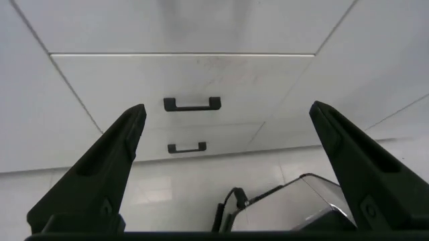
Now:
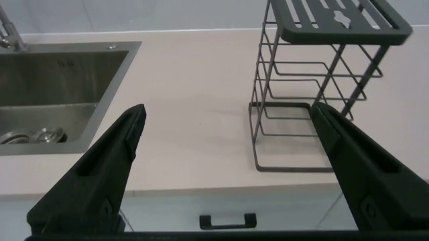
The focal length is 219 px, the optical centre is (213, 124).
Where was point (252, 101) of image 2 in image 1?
out of view
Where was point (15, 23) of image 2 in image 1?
out of view
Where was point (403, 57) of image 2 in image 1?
out of view
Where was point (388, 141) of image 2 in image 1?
out of view
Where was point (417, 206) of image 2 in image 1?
on the gripper
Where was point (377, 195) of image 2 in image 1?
on the gripper
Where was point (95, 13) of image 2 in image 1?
out of view
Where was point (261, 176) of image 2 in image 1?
out of view
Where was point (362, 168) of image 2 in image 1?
on the gripper
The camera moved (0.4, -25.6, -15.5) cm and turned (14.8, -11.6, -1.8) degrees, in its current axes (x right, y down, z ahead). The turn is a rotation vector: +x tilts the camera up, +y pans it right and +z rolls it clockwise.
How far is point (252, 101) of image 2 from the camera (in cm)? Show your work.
Same point in image 1: out of view, so can't triangulate
Estimated depth ≈ 41.9 cm
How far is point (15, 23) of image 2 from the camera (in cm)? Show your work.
Same point in image 1: out of view, so can't triangulate
Estimated depth ≈ 67.7 cm
